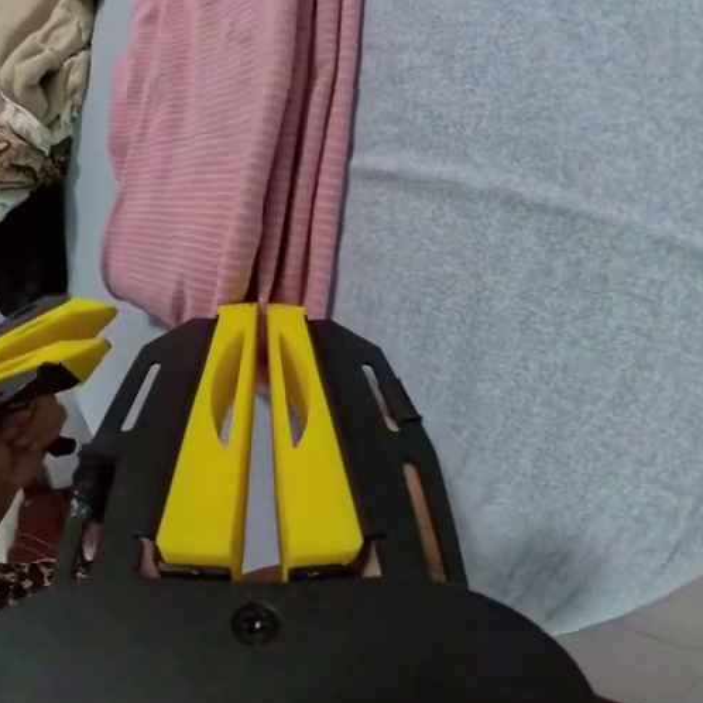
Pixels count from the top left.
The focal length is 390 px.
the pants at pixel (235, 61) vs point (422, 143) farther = The pants at pixel (235, 61)
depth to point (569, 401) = 17.8 cm
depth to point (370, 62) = 20.8 cm
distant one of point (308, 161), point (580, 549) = Point (308, 161)
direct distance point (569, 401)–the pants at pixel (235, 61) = 30.9 cm
